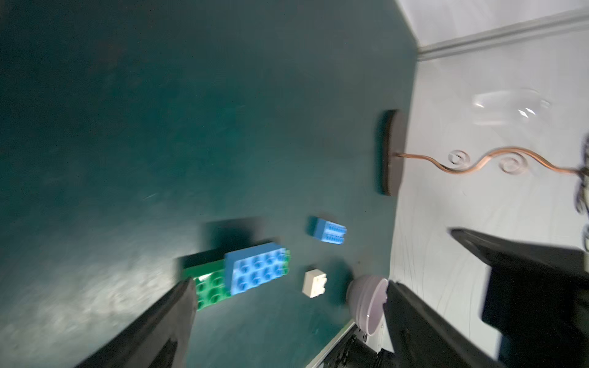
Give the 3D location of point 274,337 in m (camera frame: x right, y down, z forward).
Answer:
(-0.026, 0.219, 0.303)

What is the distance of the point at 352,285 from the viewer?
467 millimetres

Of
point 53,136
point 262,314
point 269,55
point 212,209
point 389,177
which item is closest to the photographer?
point 53,136

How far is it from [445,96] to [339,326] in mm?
677

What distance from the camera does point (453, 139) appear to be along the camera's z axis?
2.017 ft

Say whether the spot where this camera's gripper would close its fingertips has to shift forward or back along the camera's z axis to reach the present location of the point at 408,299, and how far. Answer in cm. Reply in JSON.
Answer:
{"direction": "back", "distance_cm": 1.7}

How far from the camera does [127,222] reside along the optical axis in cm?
15.6

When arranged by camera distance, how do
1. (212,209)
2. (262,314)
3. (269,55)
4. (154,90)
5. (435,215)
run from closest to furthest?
(154,90) → (212,209) → (269,55) → (262,314) → (435,215)

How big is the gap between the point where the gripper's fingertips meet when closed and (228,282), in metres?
0.119

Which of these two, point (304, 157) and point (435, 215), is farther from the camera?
point (435, 215)

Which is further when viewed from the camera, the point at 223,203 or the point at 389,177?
the point at 389,177

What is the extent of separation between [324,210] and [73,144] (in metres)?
0.305

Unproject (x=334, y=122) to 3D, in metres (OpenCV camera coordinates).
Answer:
(0.070, -0.089, 0.341)

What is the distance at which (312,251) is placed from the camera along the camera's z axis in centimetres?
34.4

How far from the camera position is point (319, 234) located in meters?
0.337

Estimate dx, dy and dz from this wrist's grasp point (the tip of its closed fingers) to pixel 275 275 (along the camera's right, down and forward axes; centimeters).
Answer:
(-1.8, 4.9, 13.3)

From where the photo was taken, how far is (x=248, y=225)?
0.788ft

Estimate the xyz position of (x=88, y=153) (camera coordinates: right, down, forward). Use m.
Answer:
(-0.135, -0.016, 0.135)

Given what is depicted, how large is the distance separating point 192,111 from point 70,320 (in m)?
0.165

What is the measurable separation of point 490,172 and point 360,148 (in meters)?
0.419

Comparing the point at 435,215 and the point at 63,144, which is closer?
the point at 63,144

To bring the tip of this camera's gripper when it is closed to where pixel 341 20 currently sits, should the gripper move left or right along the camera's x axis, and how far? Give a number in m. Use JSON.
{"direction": "right", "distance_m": 0.076}

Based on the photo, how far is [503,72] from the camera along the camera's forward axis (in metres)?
0.541

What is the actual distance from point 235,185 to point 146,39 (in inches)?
5.18

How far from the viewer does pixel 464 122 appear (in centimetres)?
59.7

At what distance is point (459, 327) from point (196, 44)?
34.46 inches

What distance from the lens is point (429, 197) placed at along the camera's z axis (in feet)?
2.132
